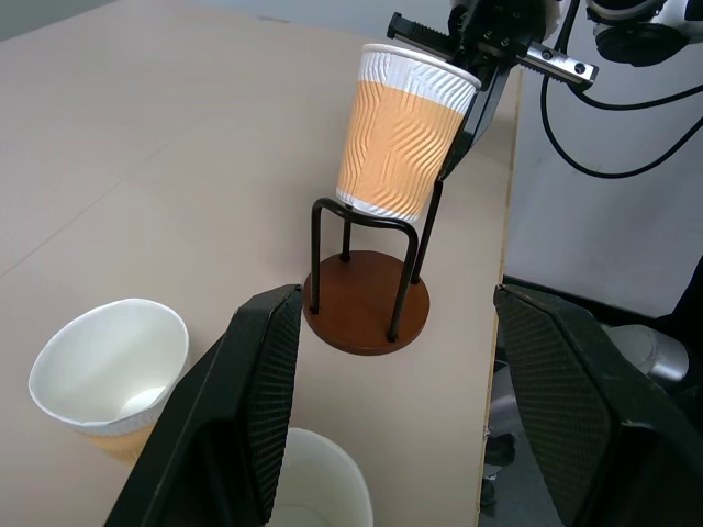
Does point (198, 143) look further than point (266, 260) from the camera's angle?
Yes

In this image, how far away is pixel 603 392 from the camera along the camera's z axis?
0.06 metres

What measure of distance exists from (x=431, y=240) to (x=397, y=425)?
187mm

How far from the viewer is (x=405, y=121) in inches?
9.37

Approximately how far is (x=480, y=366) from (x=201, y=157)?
386 millimetres

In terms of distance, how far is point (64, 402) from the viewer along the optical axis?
0.745 feet

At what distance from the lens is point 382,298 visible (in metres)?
0.36

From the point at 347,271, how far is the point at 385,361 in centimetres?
8.9

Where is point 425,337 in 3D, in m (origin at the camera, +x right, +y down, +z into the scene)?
(0.059, 0.056, 0.349)

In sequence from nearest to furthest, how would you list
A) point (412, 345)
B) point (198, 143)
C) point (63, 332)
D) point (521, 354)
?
1. point (521, 354)
2. point (63, 332)
3. point (412, 345)
4. point (198, 143)

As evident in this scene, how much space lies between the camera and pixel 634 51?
370 mm

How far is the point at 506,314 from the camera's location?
3.88 inches

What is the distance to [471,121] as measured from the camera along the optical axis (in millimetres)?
287

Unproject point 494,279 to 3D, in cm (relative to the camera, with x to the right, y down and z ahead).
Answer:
(12.9, 1.0, 39.4)

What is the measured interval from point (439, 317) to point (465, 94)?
0.612 feet

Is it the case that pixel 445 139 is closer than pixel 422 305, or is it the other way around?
pixel 445 139

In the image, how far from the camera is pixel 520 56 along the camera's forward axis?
26.7 cm

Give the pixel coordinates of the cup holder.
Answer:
[366, 314]
